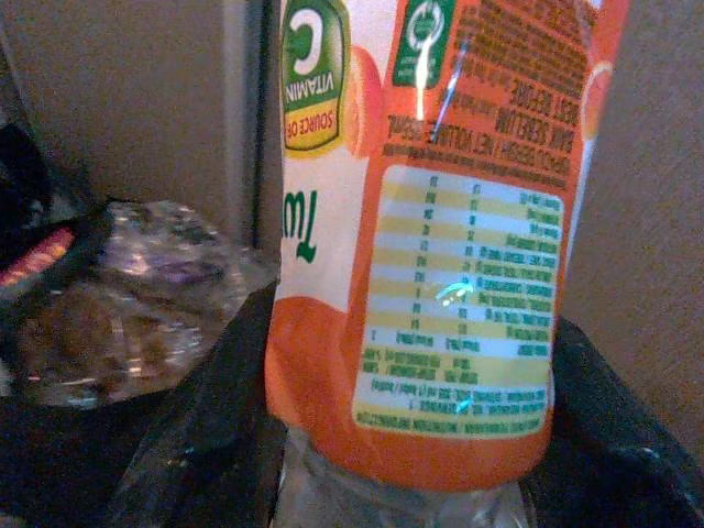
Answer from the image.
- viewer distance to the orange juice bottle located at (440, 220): 57 millimetres
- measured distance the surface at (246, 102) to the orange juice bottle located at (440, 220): 518 millimetres
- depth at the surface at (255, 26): 468 millimetres
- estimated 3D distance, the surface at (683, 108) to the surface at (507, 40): 310 millimetres
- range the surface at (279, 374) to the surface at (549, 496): 41 millimetres
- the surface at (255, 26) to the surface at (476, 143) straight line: 488 millimetres
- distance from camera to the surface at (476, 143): 57 millimetres
